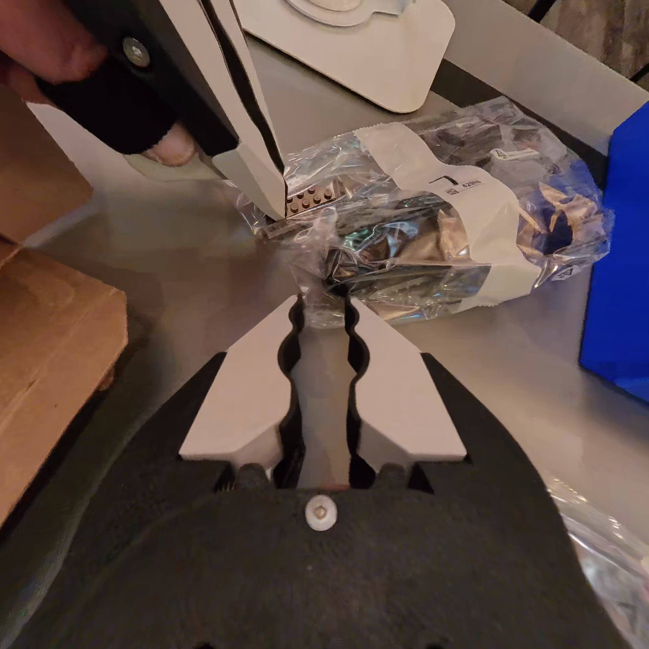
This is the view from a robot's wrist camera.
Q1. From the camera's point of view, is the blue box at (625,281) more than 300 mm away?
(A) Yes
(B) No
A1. (B) No

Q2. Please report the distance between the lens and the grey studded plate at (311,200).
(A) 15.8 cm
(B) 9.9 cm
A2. (A) 15.8 cm

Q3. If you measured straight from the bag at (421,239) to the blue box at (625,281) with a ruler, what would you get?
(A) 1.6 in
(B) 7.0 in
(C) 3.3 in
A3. (B) 7.0 in

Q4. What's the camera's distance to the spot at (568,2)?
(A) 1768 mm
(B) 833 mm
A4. (A) 1768 mm

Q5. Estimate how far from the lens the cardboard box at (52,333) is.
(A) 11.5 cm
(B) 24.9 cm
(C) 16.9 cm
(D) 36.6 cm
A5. (A) 11.5 cm

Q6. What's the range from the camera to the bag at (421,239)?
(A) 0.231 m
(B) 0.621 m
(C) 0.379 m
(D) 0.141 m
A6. (D) 0.141 m

